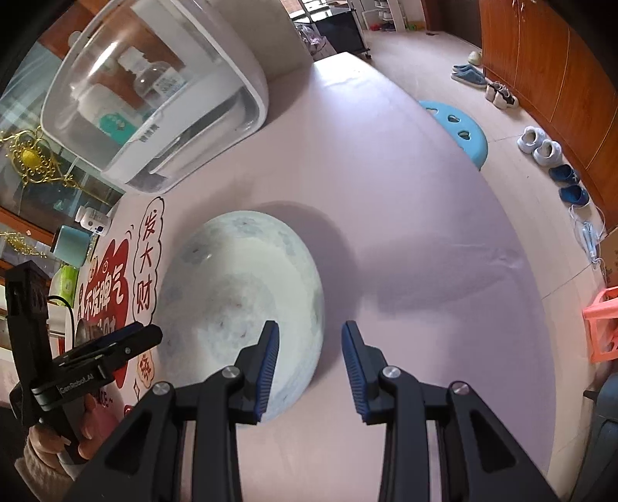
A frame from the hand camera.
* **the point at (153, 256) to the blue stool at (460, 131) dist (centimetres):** 72.5
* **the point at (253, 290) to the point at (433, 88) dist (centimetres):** 172.0
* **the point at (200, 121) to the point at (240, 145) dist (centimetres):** 6.9
